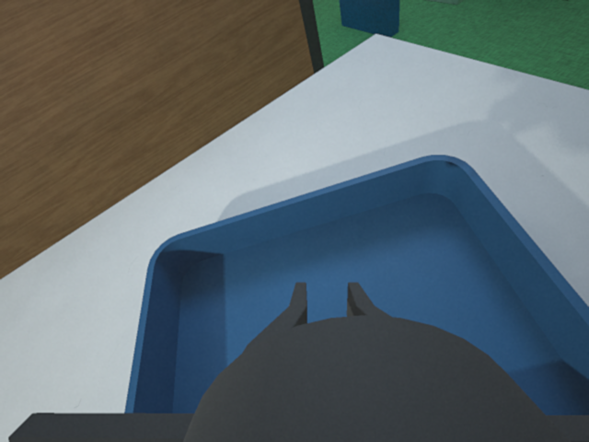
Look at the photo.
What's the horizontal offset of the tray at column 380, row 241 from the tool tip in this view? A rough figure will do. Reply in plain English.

Around 6 centimeters right.

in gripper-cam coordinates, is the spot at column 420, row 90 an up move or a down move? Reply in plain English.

Head up to aim at the spot at column 420, row 90.

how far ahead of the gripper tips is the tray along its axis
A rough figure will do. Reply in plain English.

I'd say 13 centimeters.

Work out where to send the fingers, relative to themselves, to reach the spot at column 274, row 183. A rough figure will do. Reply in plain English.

4 centimeters left, 2 centimeters up and 21 centimeters forward, relative to the hand.

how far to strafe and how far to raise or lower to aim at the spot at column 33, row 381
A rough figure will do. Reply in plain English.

Jog 24 centimeters left and 14 centimeters down.

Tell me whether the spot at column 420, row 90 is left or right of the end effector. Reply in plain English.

right

